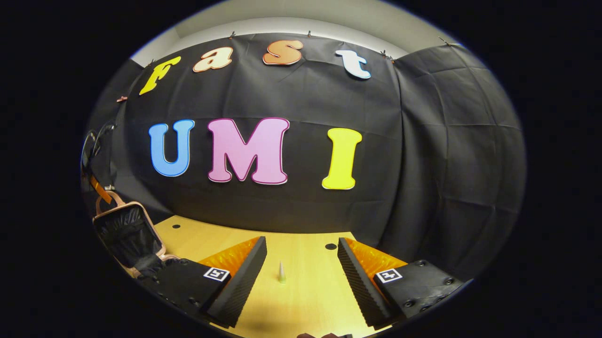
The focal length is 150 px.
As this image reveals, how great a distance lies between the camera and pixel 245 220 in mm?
689

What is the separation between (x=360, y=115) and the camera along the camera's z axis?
2.067ft

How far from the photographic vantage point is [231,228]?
0.720 m

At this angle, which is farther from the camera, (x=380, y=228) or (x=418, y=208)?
(x=380, y=228)

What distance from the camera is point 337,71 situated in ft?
1.891

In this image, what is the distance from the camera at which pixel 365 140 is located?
2.134ft

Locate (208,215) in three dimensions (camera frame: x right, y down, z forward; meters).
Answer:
(-0.509, 0.261, 0.674)

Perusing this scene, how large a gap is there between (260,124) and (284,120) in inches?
4.00

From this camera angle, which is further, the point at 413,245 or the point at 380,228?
the point at 380,228

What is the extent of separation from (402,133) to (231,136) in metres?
0.879

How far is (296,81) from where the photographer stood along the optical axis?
57.0 cm

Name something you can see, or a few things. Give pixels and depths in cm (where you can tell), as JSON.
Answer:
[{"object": "raised lid", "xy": [127, 232]}, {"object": "black cloth wall", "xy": [301, 206], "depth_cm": 67.8}, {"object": "small pale-green tube", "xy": [281, 272], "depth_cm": 37.3}]

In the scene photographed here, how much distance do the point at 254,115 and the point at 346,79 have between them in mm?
498

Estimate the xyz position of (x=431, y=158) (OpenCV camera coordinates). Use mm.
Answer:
(649, -86, 546)

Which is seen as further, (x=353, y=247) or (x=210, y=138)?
(x=210, y=138)

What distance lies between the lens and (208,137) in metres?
0.558

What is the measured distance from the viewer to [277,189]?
645 mm

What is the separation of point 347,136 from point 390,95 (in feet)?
1.452
